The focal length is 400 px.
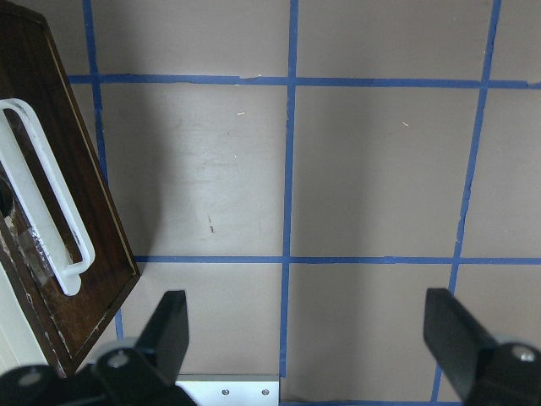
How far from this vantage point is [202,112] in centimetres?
48.6

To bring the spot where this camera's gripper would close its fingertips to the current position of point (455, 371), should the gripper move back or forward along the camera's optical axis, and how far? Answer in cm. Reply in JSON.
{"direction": "back", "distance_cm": 3.9}

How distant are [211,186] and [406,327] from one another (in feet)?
1.139

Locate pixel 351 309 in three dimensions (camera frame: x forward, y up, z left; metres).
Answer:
(0.567, -0.154, -0.106)

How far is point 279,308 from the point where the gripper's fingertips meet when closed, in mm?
421

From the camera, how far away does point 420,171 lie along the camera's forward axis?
1.680ft

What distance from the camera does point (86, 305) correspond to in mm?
399

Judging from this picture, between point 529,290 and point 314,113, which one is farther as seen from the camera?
point 529,290

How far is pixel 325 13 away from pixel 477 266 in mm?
394

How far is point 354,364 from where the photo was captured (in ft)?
1.951

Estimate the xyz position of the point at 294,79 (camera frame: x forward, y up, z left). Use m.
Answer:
(0.476, 0.148, -0.021)

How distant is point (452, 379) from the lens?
0.403 feet

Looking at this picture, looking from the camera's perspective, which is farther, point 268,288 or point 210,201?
point 268,288

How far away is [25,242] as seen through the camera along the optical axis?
333 mm

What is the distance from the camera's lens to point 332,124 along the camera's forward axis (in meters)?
0.493

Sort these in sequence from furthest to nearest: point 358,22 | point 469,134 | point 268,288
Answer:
1. point 268,288
2. point 469,134
3. point 358,22

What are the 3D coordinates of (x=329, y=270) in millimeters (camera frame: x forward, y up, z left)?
(549, -95, -72)

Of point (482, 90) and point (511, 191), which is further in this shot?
point (511, 191)

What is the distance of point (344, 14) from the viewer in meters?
0.457

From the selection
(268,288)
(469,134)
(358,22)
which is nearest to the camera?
(358,22)

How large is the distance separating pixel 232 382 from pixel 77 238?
0.351 metres

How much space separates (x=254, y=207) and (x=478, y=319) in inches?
14.46

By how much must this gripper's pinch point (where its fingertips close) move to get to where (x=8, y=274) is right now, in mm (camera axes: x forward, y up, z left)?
(152, -19, 224)

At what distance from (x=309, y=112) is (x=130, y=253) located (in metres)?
0.296

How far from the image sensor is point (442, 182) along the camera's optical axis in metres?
0.517

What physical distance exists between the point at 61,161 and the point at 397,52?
399 mm

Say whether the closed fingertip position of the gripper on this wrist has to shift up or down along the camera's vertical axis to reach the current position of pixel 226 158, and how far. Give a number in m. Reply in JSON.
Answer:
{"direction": "up", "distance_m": 0.093}
